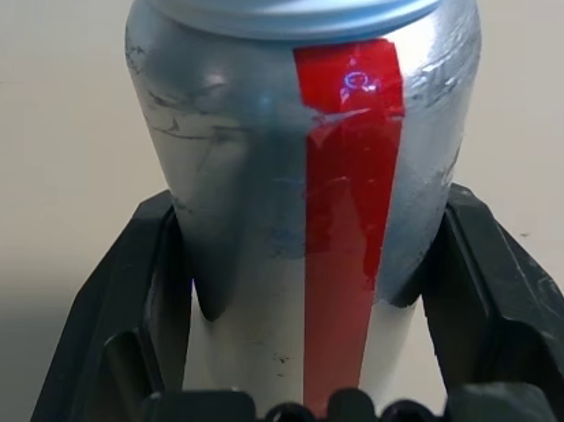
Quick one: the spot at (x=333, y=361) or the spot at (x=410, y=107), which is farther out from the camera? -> the spot at (x=333, y=361)
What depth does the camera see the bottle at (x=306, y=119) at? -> 67 millimeters
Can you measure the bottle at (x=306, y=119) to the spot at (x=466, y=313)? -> 43 millimeters
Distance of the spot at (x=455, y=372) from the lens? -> 94 millimeters
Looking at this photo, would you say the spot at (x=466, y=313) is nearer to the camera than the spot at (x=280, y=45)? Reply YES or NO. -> NO
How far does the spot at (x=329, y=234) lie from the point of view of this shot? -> 80 millimeters
